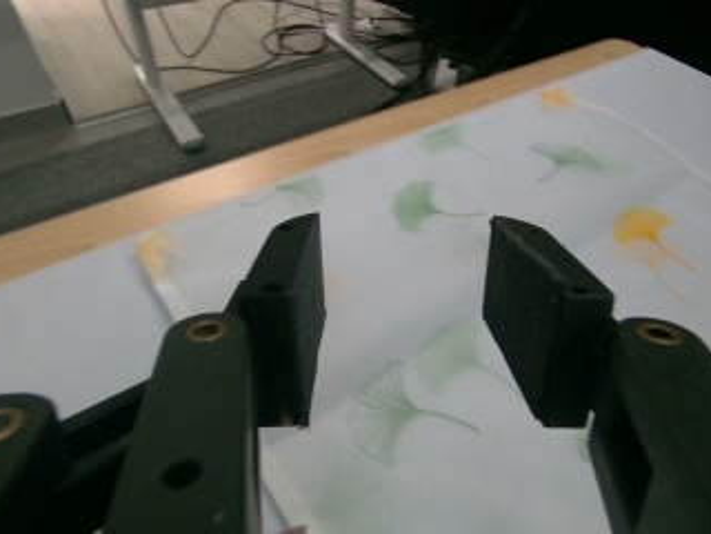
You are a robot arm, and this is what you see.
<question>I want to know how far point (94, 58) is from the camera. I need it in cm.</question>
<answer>175.1 cm.</answer>
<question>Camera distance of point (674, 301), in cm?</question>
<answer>29.2 cm.</answer>
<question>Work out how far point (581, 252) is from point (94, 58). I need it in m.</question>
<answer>1.943 m.</answer>
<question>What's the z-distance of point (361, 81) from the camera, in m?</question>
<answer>1.759 m.</answer>
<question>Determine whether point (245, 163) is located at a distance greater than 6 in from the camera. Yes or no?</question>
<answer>Yes.</answer>
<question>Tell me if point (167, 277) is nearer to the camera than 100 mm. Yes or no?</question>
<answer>No.</answer>
